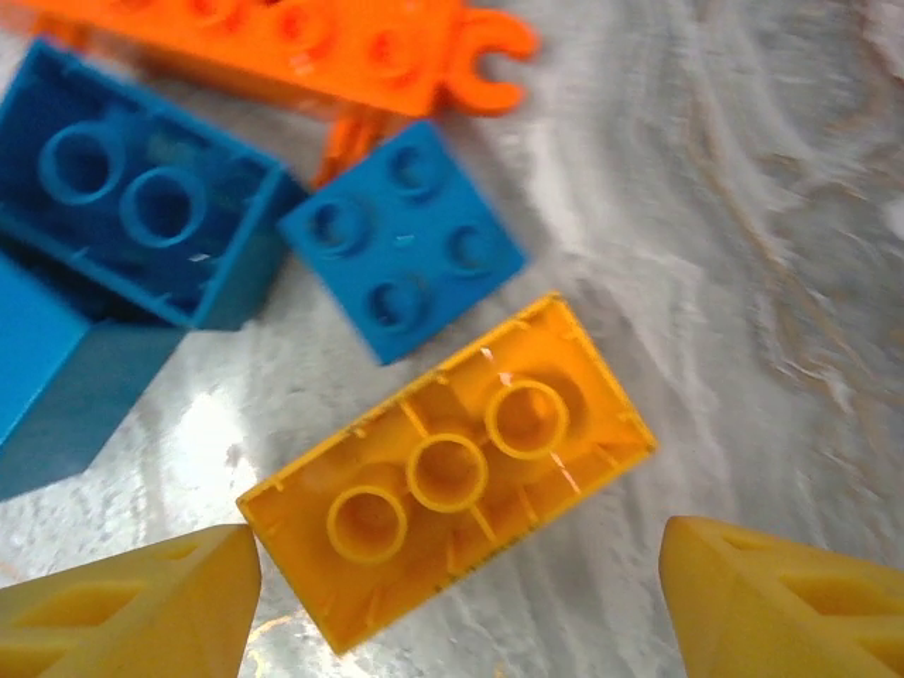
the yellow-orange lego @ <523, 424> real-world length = 65 mm.
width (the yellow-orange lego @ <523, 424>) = 31 mm.
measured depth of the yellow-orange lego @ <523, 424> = 96 mm.
